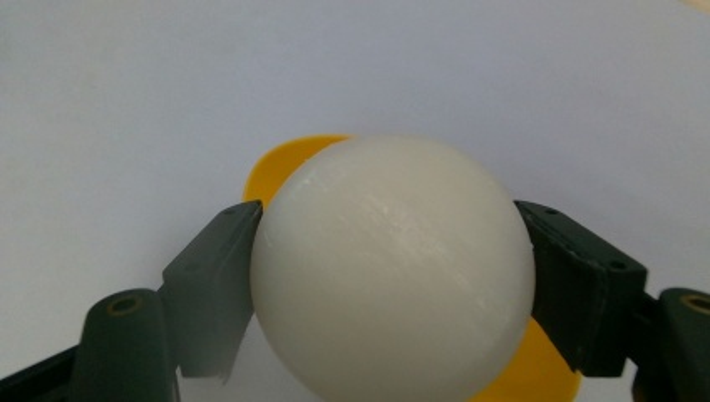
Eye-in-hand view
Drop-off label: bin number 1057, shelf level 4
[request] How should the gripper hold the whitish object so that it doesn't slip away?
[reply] Evenly from both sides, gently
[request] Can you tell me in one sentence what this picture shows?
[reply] A whitish ball sits between two dark gripper fingers, with something smooth and yellow partly hidden beneath it on a pale surface.
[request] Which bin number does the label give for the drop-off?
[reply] The label gives bin number 1057.
[request] If you measured from the camera, would the white ball at (394, 277) or the spot at (330, 101) be closer?
[reply] white ball at (394, 277)
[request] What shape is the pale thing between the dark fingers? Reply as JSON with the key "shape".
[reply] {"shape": "sphere"}
